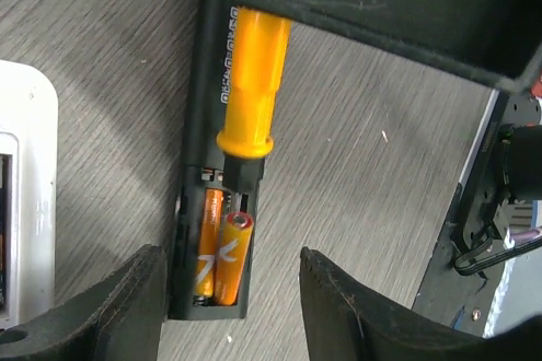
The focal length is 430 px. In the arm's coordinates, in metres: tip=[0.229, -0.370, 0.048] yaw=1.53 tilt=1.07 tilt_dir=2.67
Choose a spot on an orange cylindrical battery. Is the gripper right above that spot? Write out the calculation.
Orange cylindrical battery: pixel (237, 228)
Going straight down, the gripper lands at: (198, 252)
Offset right in the image ≈ 0.008 m
Offset up in the image ≈ 0.009 m
Image right, in the arm's axes = (cos(yaw), sin(yaw)) = (cos(1.53), sin(1.53)) = (0.041, 0.999)
Image up, in the arm's axes = (-sin(yaw), cos(yaw)) = (-0.999, 0.041)
Move = offset right · image right + offset up · image up = 0.008 · (0.041, 0.999) + 0.009 · (-0.999, 0.041) = (-0.009, 0.008) m
Goal = tip + move = (0.229, -0.370) + (-0.009, 0.008) = (0.220, -0.362) m
Length of the move = √((-0.009)² + 0.008²) = 0.012 m
Lined up (within 0.02 m)? 0.012 < 0.02, so yes
